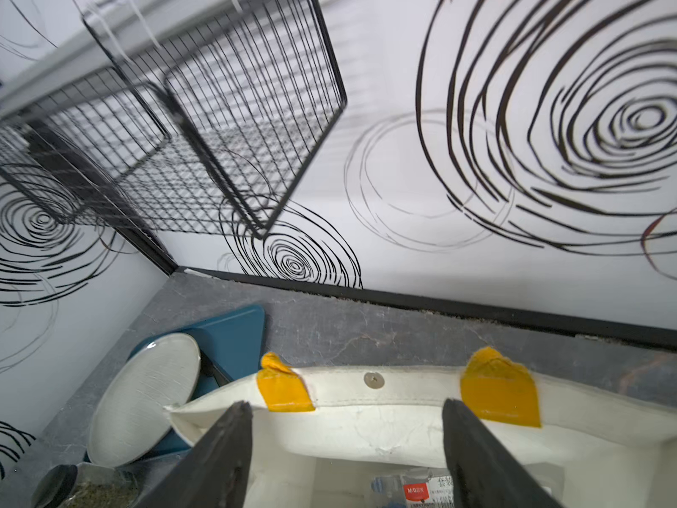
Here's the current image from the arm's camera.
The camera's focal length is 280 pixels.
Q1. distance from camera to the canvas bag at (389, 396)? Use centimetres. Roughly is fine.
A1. 19 centimetres

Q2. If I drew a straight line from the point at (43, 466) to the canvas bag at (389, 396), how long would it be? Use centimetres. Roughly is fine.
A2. 67 centimetres

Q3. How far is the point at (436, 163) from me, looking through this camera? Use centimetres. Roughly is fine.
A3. 31 centimetres

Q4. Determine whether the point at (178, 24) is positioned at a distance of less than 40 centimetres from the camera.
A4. Yes

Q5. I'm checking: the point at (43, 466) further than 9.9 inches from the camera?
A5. Yes

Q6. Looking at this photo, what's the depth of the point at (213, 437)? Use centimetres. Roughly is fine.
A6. 8 centimetres

